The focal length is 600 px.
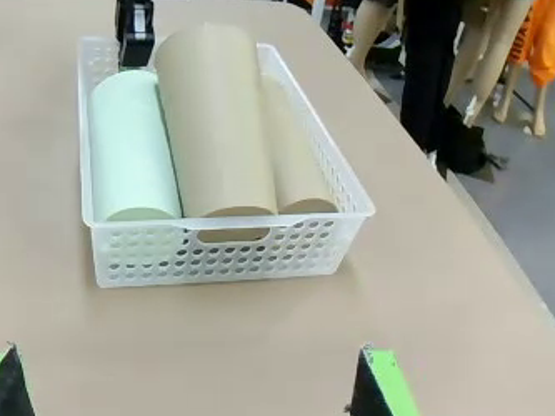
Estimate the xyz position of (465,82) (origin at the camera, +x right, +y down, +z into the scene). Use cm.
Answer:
(80.9, -52.2, 246.0)

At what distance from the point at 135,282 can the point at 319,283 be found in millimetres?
146

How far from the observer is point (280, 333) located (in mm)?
434

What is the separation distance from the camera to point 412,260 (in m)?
0.53

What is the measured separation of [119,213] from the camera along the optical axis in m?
0.40

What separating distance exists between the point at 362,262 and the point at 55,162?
0.977 feet

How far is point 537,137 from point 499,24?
33.82 inches

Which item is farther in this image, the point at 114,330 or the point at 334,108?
the point at 334,108

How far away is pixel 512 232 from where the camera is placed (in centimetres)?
214.1

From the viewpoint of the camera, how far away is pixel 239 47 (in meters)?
0.47

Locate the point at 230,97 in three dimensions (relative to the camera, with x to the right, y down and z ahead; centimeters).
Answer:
(-3.3, -8.1, 44.0)

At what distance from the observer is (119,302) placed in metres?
0.43

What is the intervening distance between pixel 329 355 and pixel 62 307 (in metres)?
0.19

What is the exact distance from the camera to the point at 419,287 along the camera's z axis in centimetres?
50.2

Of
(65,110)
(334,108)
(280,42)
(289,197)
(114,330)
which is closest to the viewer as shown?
(114,330)

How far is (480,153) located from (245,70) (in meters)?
2.18

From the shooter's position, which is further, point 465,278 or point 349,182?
point 465,278

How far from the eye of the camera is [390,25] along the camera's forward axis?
9.372 feet

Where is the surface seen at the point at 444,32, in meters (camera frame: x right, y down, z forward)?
(0.602, -0.611, 2.036)

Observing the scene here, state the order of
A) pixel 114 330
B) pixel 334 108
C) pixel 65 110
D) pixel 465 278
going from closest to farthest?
pixel 114 330 → pixel 465 278 → pixel 65 110 → pixel 334 108

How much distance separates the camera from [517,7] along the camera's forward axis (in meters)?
2.10

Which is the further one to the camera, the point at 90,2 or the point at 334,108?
the point at 90,2

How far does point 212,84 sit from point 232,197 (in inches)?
3.73
